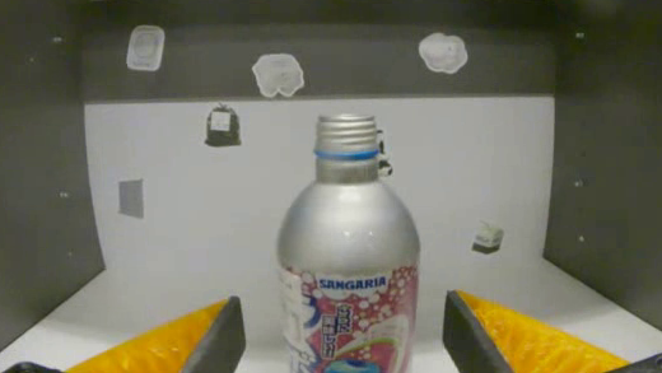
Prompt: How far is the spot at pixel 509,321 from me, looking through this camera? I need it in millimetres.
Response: The camera is 126 millimetres from the spot at pixel 509,321.

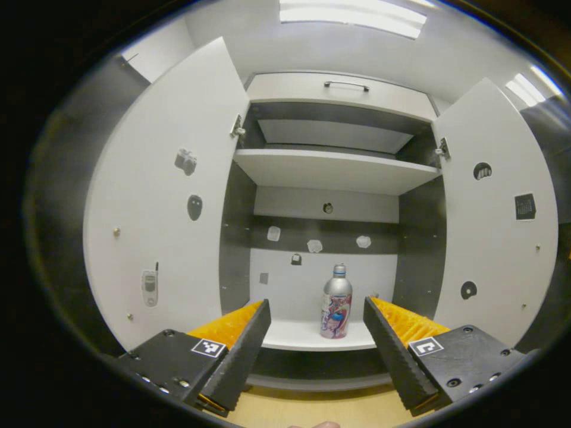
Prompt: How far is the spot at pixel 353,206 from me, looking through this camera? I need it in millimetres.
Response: The camera is 580 millimetres from the spot at pixel 353,206.

